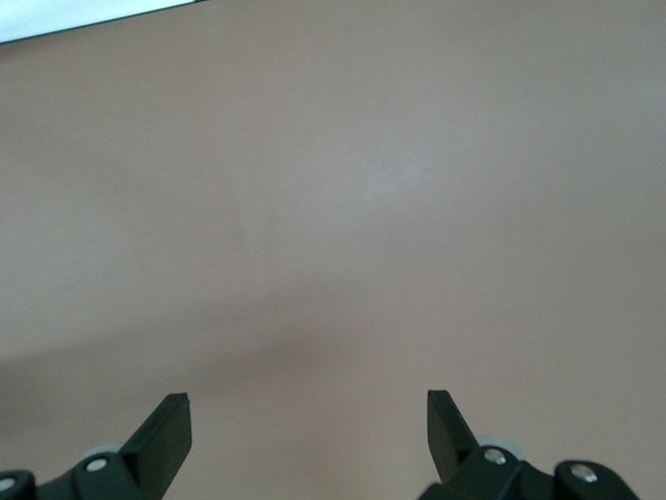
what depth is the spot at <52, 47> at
601 millimetres.

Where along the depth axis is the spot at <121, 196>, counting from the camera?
621 millimetres.

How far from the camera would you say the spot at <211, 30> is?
600 millimetres.

